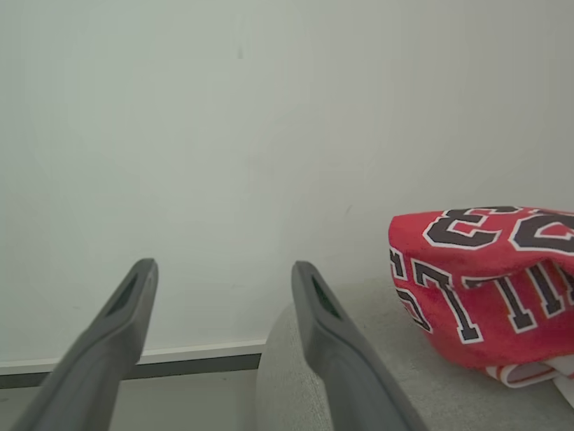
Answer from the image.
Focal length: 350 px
What depth would a depth sensor at the camera report for the spot at pixel x=199, y=333? Measure in metres.
=> About 0.647 m
Tell me the distance between the camera and the spot at pixel x=11, y=104. Measure in metres.
=> About 0.458 m
am i right that the spot at pixel x=434, y=155 is further from camera than the spot at pixel x=217, y=124
=> Yes
What is the distance between the spot at pixel x=217, y=124 and the spot at pixel x=173, y=49, measured point to point? Measure in metres.
=> About 0.118 m
Work out how far the spot at pixel x=173, y=49 is from the camera's viewpoint. Measure in metres.
=> About 0.487 m
Of the spot at pixel x=411, y=116 and the spot at pixel x=175, y=43, which sits deeper in the scene?
=> The spot at pixel x=411, y=116
